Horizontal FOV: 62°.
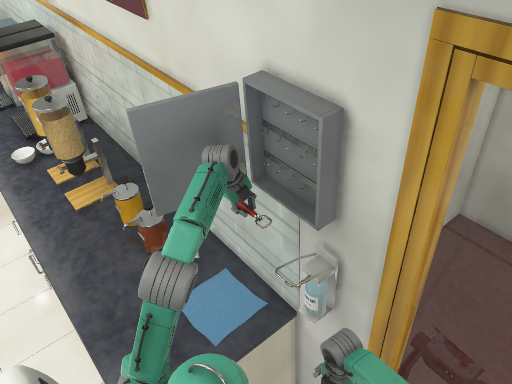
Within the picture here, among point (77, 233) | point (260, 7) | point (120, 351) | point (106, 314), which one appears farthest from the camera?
point (77, 233)

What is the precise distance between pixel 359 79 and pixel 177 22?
0.788 m

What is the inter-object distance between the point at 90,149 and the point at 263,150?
1776mm

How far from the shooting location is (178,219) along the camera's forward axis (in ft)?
2.966

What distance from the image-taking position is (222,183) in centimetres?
101.0

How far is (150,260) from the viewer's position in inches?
33.02

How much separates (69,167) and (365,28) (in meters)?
1.798

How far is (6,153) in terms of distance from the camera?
2.758 meters

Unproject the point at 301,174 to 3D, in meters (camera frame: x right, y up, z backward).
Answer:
(0.130, 0.050, -1.226)

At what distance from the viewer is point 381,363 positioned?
882 mm

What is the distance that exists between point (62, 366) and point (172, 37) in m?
2.075

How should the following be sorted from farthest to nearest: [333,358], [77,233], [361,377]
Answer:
[77,233], [333,358], [361,377]

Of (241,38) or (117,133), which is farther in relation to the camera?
(117,133)

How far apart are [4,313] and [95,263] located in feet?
4.523

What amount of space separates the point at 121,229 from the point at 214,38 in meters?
1.198

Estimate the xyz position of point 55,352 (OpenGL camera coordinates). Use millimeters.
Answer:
(-1228, -983, -2627)

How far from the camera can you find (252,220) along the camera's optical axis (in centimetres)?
167.7

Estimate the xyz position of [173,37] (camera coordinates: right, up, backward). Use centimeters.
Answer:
(-29.3, 54.8, -152.2)

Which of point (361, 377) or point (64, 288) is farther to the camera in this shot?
point (64, 288)

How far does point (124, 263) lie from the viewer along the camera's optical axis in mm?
1976

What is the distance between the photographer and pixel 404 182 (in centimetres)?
94.4

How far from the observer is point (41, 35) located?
259.5 cm

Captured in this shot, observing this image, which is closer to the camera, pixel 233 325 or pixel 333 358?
pixel 333 358
